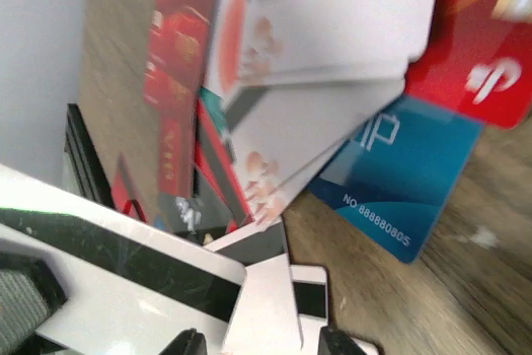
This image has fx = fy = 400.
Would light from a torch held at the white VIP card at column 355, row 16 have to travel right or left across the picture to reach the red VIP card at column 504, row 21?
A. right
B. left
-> A
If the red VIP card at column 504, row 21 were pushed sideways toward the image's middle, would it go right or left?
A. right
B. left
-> B
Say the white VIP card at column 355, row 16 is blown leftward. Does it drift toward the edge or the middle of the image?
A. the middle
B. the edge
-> A
